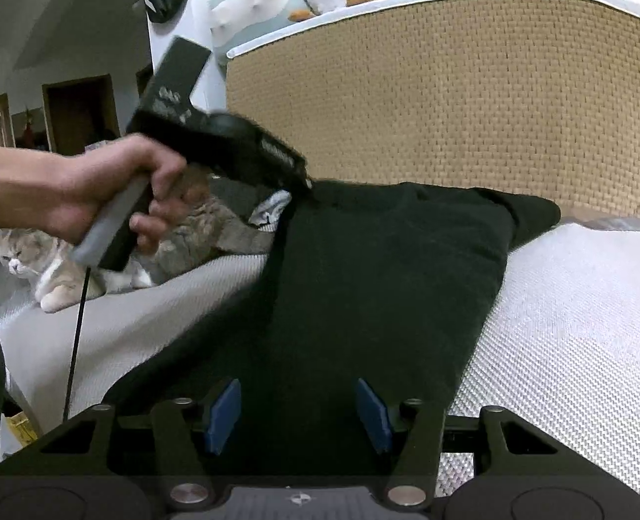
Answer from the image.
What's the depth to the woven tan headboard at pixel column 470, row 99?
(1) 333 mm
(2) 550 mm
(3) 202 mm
2
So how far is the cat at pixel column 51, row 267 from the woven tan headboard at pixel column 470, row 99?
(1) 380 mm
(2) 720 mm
2
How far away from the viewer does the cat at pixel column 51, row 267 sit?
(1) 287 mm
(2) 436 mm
2
